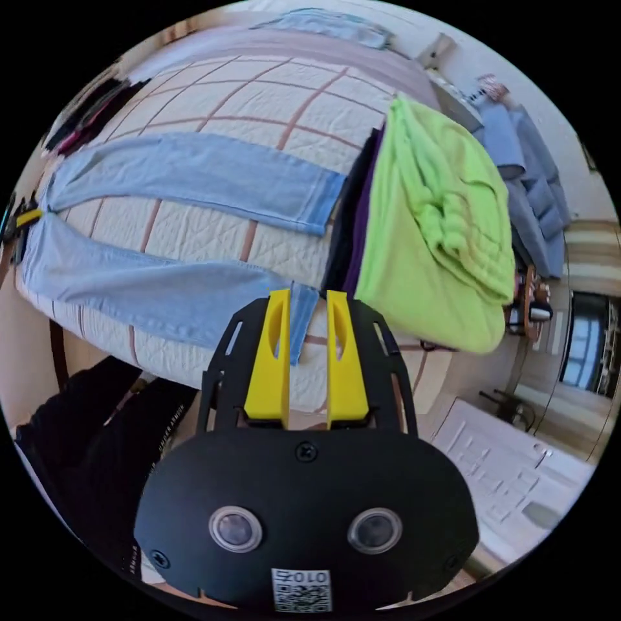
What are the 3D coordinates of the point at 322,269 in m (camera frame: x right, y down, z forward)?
(0.026, -0.090, 0.351)

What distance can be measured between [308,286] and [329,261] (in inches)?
2.52

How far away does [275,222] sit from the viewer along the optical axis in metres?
0.32

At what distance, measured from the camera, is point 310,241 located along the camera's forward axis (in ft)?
1.11

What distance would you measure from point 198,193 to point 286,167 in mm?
193

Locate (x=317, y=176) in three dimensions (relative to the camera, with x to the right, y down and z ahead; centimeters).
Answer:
(1.6, -29.0, 31.3)

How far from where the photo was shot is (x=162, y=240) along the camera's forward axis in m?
0.29

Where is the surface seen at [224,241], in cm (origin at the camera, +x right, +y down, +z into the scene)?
(-16.6, -14.2, 31.0)

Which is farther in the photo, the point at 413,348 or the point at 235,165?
the point at 413,348

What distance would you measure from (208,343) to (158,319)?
0.13 metres

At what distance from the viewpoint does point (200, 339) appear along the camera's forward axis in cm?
32.7

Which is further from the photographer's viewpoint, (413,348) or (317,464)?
(413,348)

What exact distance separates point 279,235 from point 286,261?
54 millimetres

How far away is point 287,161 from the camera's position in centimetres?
29.8

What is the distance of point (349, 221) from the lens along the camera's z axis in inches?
11.86

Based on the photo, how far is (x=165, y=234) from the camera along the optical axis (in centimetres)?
28.7

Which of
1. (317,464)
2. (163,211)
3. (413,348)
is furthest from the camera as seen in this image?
(413,348)

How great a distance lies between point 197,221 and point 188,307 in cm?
17.6

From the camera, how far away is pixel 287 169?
0.30 meters

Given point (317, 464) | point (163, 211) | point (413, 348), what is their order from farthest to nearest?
1. point (413, 348)
2. point (163, 211)
3. point (317, 464)

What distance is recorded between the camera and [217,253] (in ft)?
1.02

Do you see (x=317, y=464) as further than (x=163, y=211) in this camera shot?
No

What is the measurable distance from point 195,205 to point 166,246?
10.6 centimetres
